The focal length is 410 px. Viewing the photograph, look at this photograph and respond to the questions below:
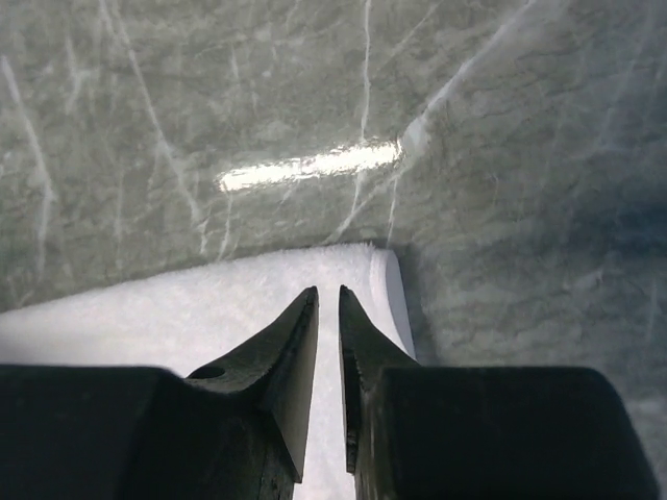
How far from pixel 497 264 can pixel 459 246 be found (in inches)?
0.79

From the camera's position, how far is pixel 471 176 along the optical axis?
19.3 cm

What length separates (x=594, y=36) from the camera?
0.166 metres

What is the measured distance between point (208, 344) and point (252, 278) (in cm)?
5.7

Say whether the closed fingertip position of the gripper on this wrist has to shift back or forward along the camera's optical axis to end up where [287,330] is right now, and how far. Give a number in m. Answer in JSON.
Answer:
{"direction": "back", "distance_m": 0.041}

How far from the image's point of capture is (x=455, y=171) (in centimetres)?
19.5

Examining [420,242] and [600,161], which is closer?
[600,161]

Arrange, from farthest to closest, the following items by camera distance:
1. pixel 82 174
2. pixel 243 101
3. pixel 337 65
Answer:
pixel 82 174 > pixel 243 101 > pixel 337 65

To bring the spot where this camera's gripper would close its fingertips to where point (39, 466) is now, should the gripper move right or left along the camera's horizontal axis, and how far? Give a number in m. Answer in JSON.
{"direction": "left", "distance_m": 0.017}

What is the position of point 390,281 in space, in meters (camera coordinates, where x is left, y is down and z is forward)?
(-0.025, 0.018, 0.214)

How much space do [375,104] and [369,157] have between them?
1.01 inches

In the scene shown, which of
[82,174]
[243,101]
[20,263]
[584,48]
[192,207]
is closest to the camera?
[584,48]

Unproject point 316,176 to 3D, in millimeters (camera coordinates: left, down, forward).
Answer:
(14, -38, 220)

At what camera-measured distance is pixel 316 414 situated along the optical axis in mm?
237

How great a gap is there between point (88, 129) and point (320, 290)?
191 mm

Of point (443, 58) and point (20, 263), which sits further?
point (20, 263)

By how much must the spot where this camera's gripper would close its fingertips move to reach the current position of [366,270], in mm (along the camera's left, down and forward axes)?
(-18, -7, 65)

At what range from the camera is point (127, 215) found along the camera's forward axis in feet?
0.891

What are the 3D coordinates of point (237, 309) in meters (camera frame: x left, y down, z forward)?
(0.063, 0.037, 0.246)

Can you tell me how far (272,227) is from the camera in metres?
0.236

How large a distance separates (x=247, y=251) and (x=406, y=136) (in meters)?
0.114

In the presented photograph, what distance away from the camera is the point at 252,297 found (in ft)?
0.789

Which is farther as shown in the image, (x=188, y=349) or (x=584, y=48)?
(x=188, y=349)

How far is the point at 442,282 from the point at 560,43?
4.64 inches

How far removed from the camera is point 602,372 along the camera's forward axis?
0.192 m

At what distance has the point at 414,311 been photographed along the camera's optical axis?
21.8cm

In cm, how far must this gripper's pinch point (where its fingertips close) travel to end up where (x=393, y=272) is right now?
7.3
